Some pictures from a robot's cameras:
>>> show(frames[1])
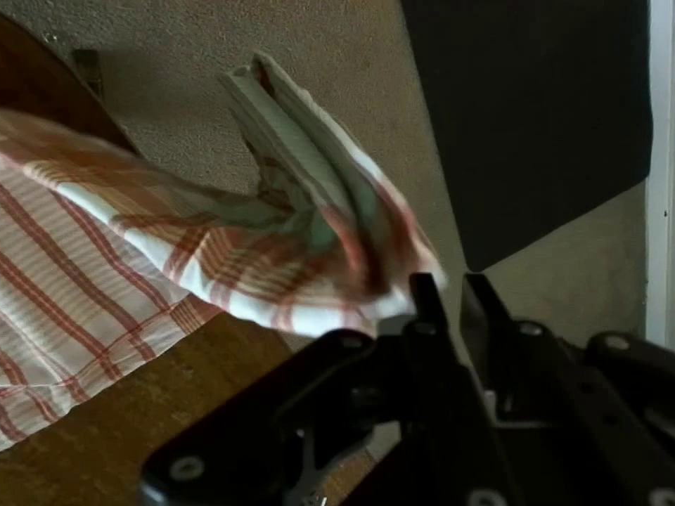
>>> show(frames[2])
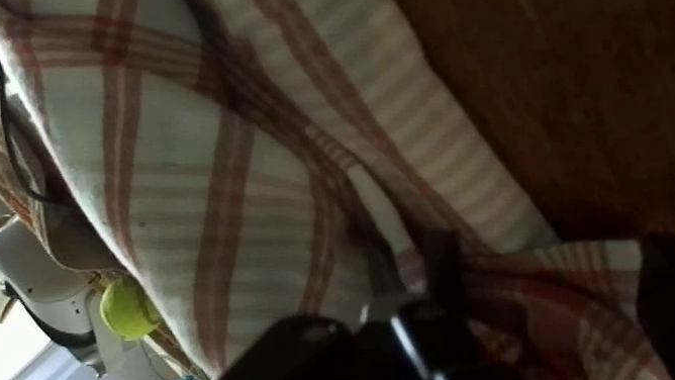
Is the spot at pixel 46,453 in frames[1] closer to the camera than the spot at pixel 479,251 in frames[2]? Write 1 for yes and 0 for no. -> 0
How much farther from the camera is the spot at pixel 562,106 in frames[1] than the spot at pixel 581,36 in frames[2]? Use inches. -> 48.8 in
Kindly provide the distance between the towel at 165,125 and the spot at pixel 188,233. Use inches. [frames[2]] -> about 1.1 in
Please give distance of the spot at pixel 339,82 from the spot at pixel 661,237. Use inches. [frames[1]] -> about 46.0 in
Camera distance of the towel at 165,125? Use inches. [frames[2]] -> about 7.6 in
